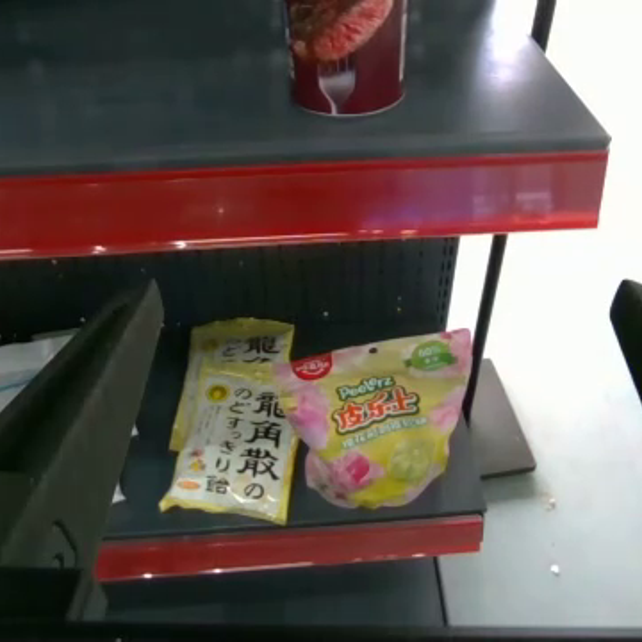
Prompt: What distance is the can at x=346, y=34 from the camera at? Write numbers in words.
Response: twenty-nine centimetres

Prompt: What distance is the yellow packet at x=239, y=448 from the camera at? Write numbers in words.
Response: sixty-four centimetres

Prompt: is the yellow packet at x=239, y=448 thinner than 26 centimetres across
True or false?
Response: true

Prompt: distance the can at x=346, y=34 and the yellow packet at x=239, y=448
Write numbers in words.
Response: forty-six centimetres

